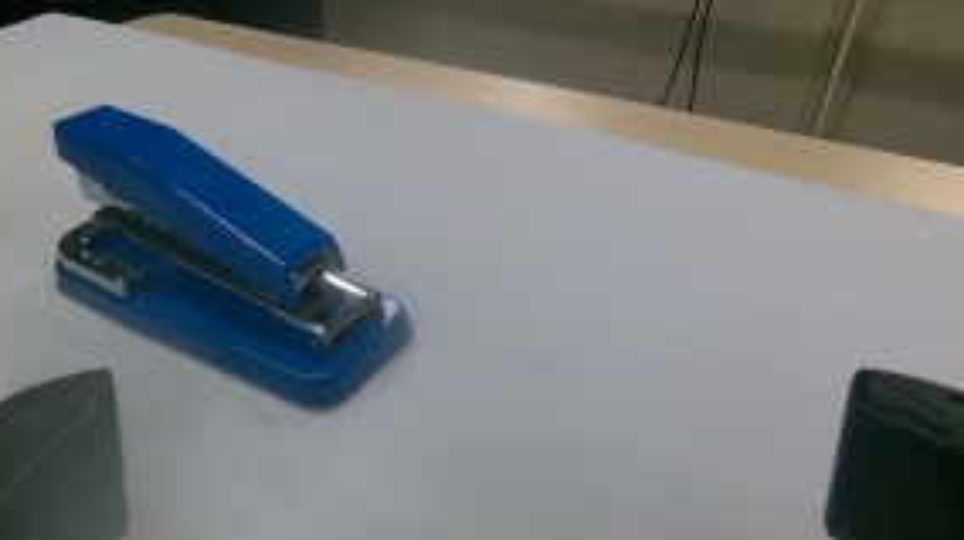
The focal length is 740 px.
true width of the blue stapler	2.2 in
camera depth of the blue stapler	9.4 in
